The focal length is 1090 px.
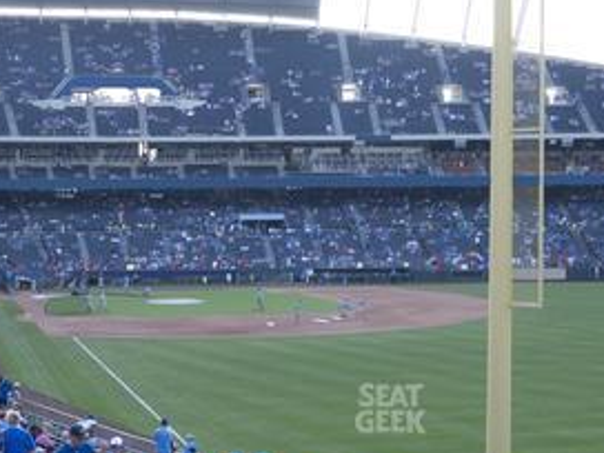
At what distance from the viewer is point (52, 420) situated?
84.9ft

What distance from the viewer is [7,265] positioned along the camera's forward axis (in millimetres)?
67231

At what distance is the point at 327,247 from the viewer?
244 feet

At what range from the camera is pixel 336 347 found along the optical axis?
39.1 meters

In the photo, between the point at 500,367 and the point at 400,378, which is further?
the point at 400,378

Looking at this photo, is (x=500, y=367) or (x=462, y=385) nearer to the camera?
(x=500, y=367)

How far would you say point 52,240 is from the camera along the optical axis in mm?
71776

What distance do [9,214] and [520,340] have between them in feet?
154

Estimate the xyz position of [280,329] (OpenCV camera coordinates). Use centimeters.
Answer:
(-87, 421, 4462)

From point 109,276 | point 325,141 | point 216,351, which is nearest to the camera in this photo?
point 216,351

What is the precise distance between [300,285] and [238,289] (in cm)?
476

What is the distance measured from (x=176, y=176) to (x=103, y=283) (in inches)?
586

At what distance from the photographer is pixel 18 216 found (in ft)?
249

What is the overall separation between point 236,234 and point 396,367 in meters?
42.2

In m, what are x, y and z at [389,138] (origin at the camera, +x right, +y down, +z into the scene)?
(6.22, -6.27, 81.18)

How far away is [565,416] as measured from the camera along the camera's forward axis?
2664 centimetres

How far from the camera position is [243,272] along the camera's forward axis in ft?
231

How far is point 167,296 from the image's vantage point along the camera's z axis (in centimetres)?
6036

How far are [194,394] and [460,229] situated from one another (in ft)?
161

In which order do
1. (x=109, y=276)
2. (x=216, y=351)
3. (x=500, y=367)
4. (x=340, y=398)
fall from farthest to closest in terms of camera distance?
(x=109, y=276) → (x=216, y=351) → (x=340, y=398) → (x=500, y=367)

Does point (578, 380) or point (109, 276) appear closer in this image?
point (578, 380)

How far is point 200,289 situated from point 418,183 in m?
21.3

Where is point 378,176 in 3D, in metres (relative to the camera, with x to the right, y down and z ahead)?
(5.35, -3.49, 79.67)
